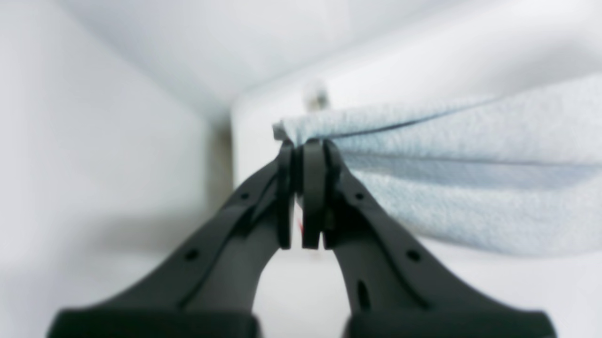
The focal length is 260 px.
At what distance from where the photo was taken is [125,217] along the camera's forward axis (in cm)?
50.9

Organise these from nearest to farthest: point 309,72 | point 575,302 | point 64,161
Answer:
point 575,302 → point 64,161 → point 309,72

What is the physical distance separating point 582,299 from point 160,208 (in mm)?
731

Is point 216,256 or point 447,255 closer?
point 216,256

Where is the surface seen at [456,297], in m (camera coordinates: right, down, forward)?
(0.031, 0.026, 0.052)

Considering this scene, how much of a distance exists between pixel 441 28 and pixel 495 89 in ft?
0.589

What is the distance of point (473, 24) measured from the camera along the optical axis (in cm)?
48.8

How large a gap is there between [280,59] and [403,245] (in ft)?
2.085

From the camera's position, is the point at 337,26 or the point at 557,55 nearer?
the point at 557,55

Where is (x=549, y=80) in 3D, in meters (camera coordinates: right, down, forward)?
(0.386, -0.146, 0.398)

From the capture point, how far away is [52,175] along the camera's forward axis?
0.418 meters

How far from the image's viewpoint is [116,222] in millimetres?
493

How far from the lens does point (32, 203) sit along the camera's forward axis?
38.7cm

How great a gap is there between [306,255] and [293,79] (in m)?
0.438

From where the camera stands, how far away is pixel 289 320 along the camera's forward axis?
0.445m

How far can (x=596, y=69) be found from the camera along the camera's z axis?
37.2cm

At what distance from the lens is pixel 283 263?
48.6 cm

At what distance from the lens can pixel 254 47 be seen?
591 mm

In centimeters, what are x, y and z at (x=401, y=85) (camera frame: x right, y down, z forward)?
(19.2, -17.4, 51.2)

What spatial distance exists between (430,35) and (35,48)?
0.736 metres

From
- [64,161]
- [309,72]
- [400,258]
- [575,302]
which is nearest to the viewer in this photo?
[400,258]

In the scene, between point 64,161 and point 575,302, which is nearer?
point 575,302

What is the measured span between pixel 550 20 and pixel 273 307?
69.5 centimetres
